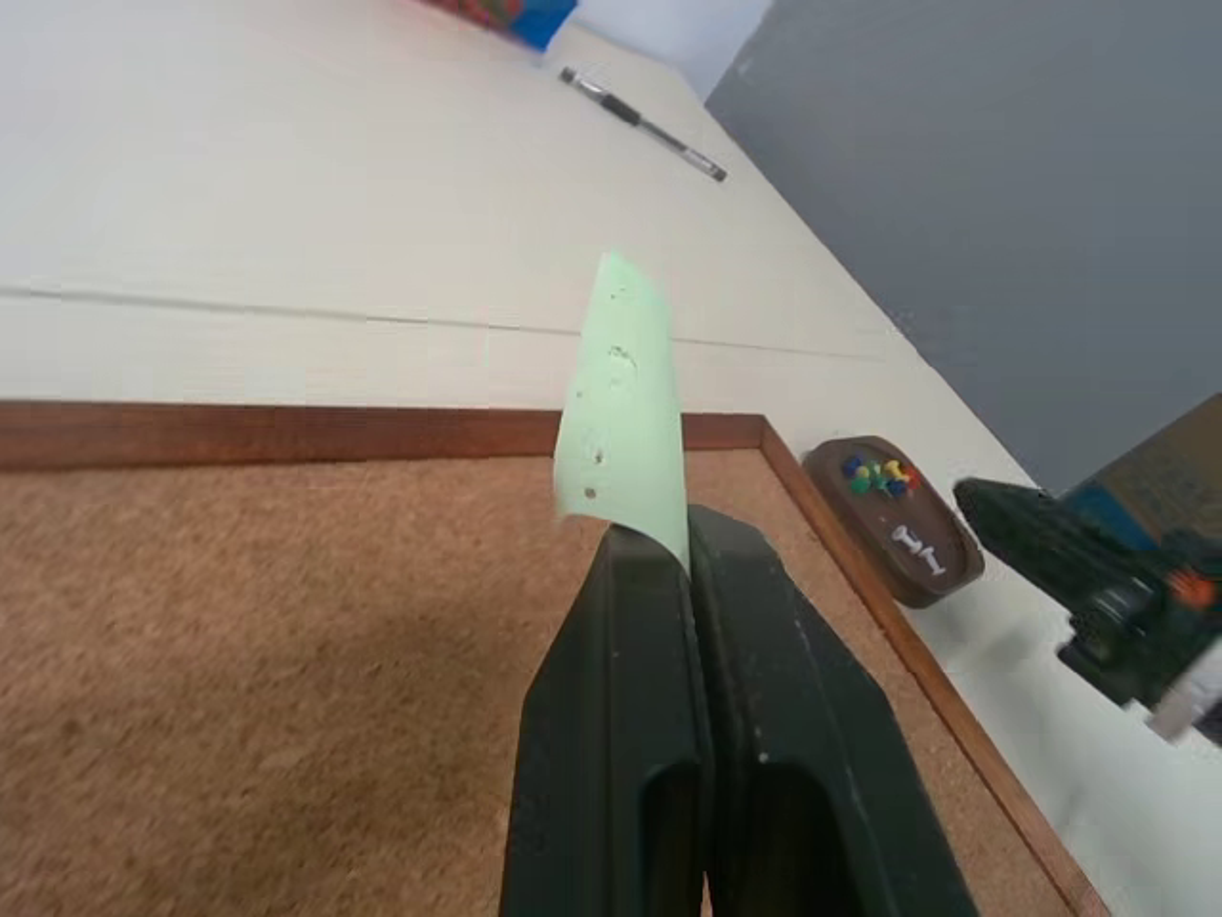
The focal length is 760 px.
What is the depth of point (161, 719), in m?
0.14
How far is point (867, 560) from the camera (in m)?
0.34
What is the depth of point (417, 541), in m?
0.19
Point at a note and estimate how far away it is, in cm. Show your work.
Position in the image: (623, 392)
Edge pixels: (563, 415), (681, 409)
Span in the image = √((681 - 563)² + (415 - 409)²) = 118 px
Physical span ≈ 1.7 cm
Depth = focal length · physical span / span in the image = 760 · 1.7 / 118 = 10.9 cm
